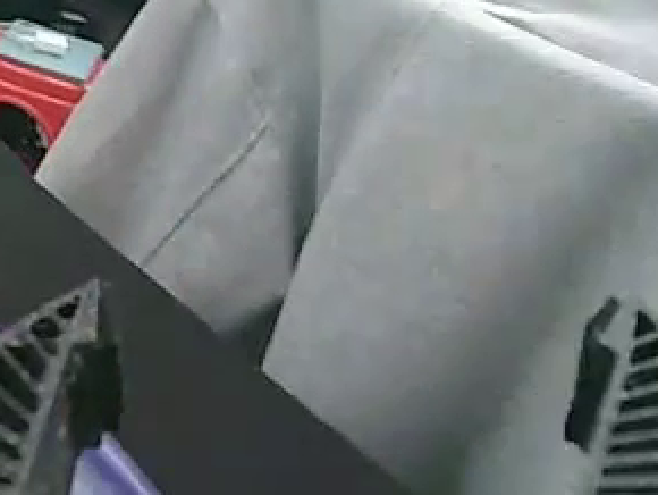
In this picture, how far from the camera is the grey jacket at <439, 235>? (Unit: centimeters) No need to be exact.
Answer: 63 cm
Which one is more distant from the lens: the spot at <268, 223> or the spot at <629, 112>?
Answer: the spot at <268, 223>
How much distance separates the camera from the spot at <450, 123>? (Unit: centimeters) No need to be exact.
Answer: 62 cm
How far does the camera sit from the spot at <547, 337>? (Unit: centimeters) No need to be exact.
Answer: 64 cm
How much is the distance from the grey jacket at <439, 235> to the spot at <547, 337>? (Unit: centimeters) No need to be exact.
Answer: 8 cm
how far away is the spot at <391, 76> from the camera in this shot
(Unit: centimeters) No need to be exact.
Answer: 64 cm
What depth does the camera see the spot at <218, 259> at? (Unit: centimeters) No need to be exact.
Answer: 69 cm
Find the depth of the spot at <477, 259>. (Unit: centimeters) No need to be exact.
Answer: 63 cm
